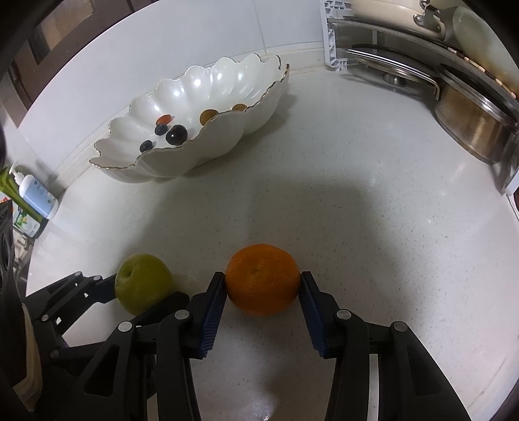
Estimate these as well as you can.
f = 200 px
Figure out whether the white scalloped bowl at (253, 82) or the apple at (145, 281) is nearer the camera.
A) the white scalloped bowl
B) the apple
B
What is the true 3D distance from the white scalloped bowl at (253, 82) to the orange at (262, 275)?
A) 27.8 cm
B) 98.4 cm
C) 52.3 cm
A
What's the grasp width for the orange at (262, 275)?
A) 8.7 cm
B) 4.2 cm
B
Estimate how far from the lens the orange at (262, 275) is.
A) 16.8 cm
B) 6.2 cm
C) 10.2 cm
D) 3.8 cm
C
